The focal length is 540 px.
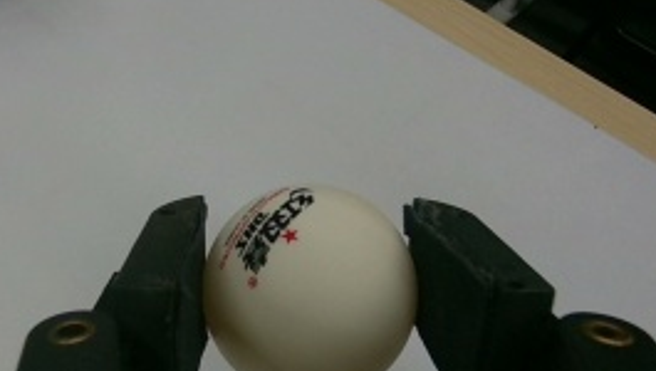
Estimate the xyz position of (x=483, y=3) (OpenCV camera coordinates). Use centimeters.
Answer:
(44.8, -53.0, 165.8)

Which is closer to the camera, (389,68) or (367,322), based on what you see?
(367,322)

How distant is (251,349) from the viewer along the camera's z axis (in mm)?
86

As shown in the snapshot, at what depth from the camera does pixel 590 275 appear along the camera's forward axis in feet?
0.986

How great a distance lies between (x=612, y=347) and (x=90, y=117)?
0.879 feet

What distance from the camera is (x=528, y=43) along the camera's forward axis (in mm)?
465

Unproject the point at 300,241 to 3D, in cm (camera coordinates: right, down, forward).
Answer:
(-0.5, 0.9, 8.8)

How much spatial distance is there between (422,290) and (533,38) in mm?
1667

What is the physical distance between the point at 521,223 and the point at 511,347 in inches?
9.74

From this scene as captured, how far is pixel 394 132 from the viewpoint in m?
0.328

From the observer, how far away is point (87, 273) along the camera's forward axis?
0.225 meters

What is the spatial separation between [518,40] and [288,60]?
0.218 m

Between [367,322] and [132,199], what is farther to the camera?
[132,199]

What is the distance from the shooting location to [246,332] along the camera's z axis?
0.281 ft

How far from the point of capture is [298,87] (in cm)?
33.1

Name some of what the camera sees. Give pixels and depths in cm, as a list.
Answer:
- round ball [313, 290]: 8.4 cm

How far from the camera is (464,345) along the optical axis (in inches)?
3.17

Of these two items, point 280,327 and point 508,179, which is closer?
point 280,327
